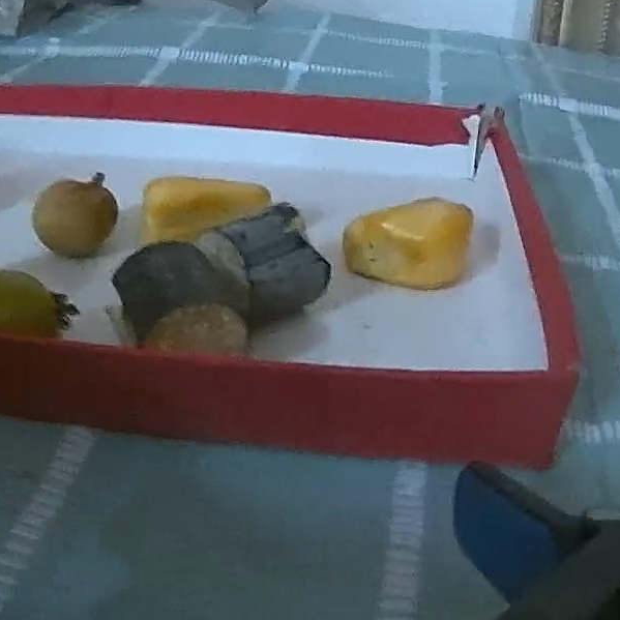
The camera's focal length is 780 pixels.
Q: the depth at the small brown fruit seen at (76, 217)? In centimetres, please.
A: 27.6 cm.
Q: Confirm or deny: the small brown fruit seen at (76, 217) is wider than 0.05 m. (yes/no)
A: No.
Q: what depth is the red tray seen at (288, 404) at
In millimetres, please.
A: 193 mm.
